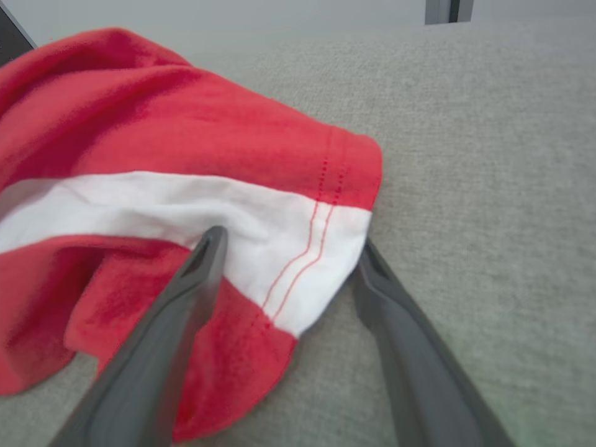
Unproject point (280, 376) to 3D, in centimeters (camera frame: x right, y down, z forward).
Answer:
(-0.4, 4.0, 7.9)

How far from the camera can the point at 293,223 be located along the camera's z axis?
0.096 metres

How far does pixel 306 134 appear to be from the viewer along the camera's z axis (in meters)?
0.096

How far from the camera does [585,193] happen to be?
9.7 centimetres

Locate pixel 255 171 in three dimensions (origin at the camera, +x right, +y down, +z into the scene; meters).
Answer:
(-0.013, -0.016, 0.093)

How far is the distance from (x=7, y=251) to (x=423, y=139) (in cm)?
15.3

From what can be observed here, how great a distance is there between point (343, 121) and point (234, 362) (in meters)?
0.119

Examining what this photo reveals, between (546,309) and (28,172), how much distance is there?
16.1 centimetres

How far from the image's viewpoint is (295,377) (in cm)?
8.2

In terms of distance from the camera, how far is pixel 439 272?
3.60 inches

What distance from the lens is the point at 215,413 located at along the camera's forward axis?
0.253ft

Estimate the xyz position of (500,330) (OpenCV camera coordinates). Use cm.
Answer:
(5.2, 2.8, 7.8)

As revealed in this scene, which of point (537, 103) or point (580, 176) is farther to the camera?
point (537, 103)

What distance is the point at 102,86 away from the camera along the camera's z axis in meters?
0.101

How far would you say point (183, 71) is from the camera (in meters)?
0.111

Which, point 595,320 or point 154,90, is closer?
point 595,320

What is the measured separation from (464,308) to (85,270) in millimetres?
116

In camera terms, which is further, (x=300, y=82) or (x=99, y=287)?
(x=300, y=82)

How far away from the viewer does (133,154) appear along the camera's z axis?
0.318 feet

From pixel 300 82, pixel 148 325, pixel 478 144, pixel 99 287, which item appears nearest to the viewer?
pixel 148 325

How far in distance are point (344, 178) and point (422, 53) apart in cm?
14.7

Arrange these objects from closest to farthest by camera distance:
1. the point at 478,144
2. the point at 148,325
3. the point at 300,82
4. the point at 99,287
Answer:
1. the point at 148,325
2. the point at 99,287
3. the point at 478,144
4. the point at 300,82

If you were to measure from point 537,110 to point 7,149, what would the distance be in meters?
0.200
